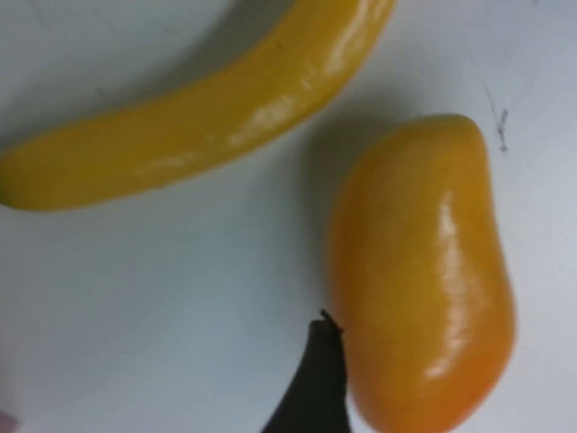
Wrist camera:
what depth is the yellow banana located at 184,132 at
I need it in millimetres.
185 millimetres
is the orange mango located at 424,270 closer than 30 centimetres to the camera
Yes
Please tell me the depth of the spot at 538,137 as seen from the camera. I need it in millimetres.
221 millimetres
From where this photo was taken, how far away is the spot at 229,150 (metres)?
0.190 metres
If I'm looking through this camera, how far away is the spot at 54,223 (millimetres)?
226 millimetres
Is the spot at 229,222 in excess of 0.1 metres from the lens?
Yes
